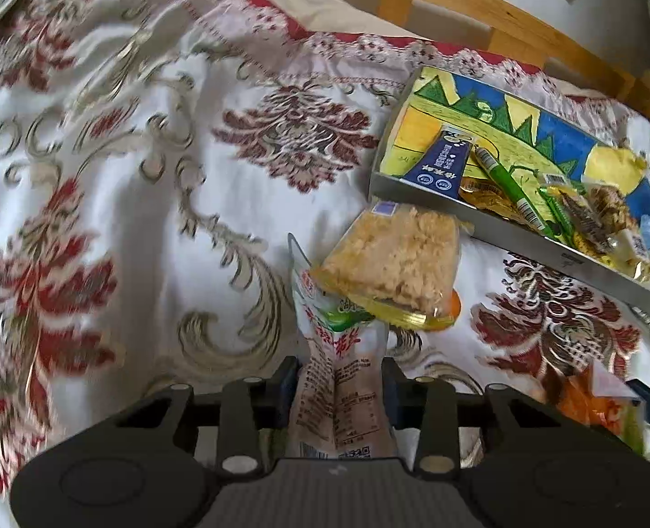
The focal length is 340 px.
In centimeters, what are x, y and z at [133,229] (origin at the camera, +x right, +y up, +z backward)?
(-11.1, 2.1, -17.3)

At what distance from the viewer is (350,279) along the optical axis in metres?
0.197

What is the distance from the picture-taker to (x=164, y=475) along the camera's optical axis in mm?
50

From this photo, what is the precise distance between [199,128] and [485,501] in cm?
31.9

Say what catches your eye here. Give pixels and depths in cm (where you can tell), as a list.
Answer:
- metal tray [509, 236]: 23.8 cm
- small orange [455, 305]: 19.5 cm
- clear-wrapped rice crisp cake [392, 261]

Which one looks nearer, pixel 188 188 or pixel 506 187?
pixel 188 188

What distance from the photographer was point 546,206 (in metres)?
0.288

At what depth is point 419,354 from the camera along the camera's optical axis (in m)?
0.187

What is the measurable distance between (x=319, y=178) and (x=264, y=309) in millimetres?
126

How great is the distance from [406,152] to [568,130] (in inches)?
10.25

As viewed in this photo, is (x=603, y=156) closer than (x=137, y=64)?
No

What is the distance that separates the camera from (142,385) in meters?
0.131

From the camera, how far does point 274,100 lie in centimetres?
34.6

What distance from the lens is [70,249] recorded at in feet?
0.461

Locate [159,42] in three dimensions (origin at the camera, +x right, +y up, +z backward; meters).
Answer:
(-0.178, 0.239, -0.270)

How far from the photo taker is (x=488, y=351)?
0.659 feet

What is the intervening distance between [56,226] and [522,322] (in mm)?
317
